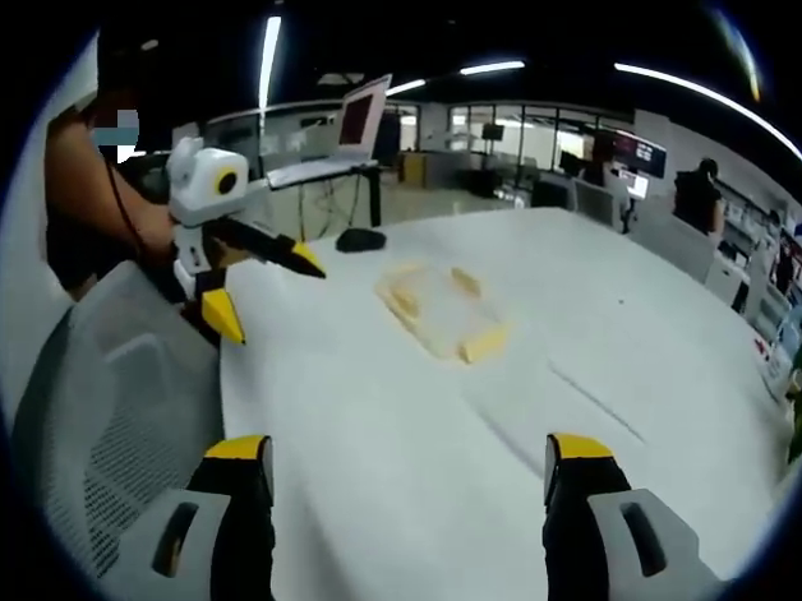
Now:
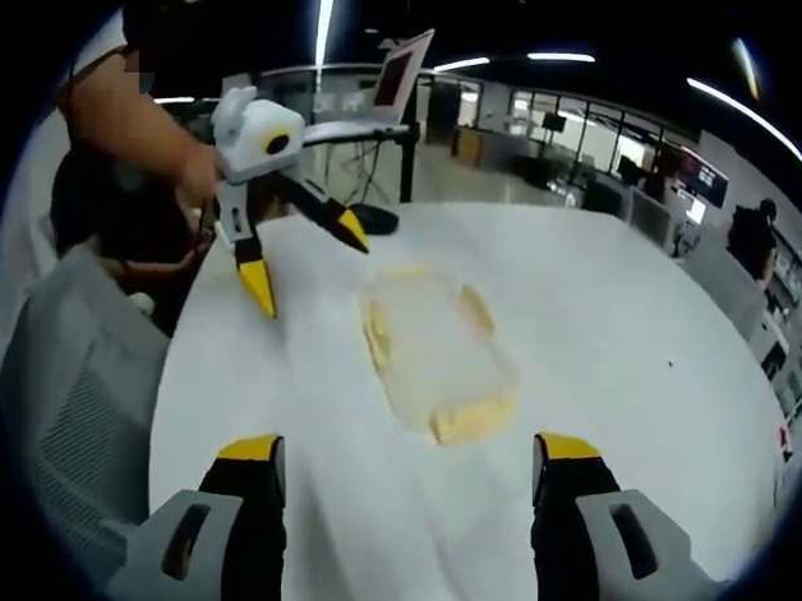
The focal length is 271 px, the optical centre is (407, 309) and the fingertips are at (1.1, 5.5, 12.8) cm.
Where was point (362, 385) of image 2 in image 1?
[401, 340]
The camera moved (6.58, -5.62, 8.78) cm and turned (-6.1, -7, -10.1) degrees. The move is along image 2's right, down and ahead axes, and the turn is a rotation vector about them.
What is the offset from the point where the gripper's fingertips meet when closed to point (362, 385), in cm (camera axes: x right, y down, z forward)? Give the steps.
In image 1: (401, 340)
Lens distortion: small
Without the rotation = (401, 340) rotated by (6.1, 7, 10.1) degrees = (431, 313)
Parallax in y = 313 - 385 = -72 px
Pixels from centre = 313 - 309 = 4 px
Depth = (focal length * move down - pixels from centre * move ahead) / parallax = (271 * (-5.62) - 4 * 8.78) / (-72) = (-1523.02 - 35.12) / (-72) = -1558.14 / (-72) = 21.6 cm
Right of the camera ~ -3.8 cm
Down from the camera ~ 6.3 cm
From the fingertips = (right, down, depth) - fingertips = (-3.8, 6.3, 21.6) - (1.1, 5.5, 12.8) = (-4.9, 0.8, 8.8) cm
Is that point where the fingertips would close? no
